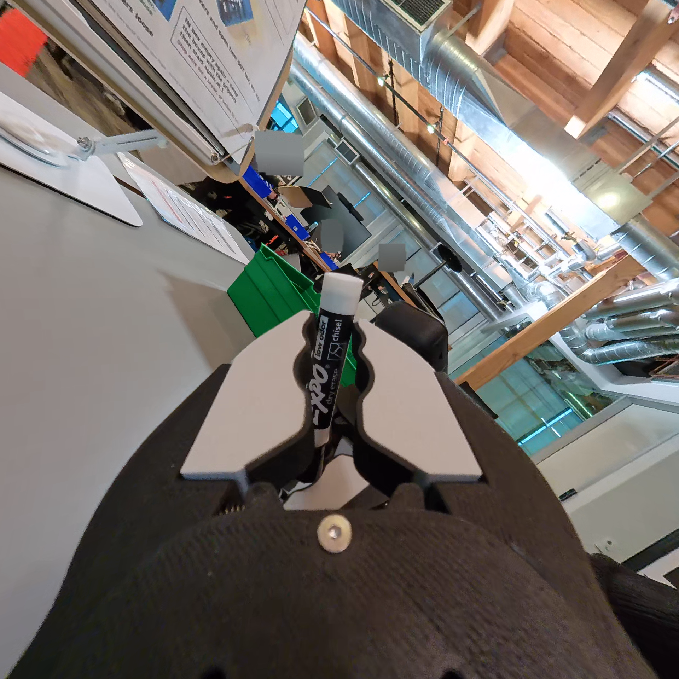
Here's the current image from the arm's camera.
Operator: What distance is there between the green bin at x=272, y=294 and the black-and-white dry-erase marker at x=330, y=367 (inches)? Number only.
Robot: 12.8
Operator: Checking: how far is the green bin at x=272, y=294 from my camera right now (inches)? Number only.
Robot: 17.4
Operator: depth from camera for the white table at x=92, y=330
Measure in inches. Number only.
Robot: 8.5
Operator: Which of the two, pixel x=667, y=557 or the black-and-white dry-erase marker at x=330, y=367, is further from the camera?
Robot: pixel x=667, y=557
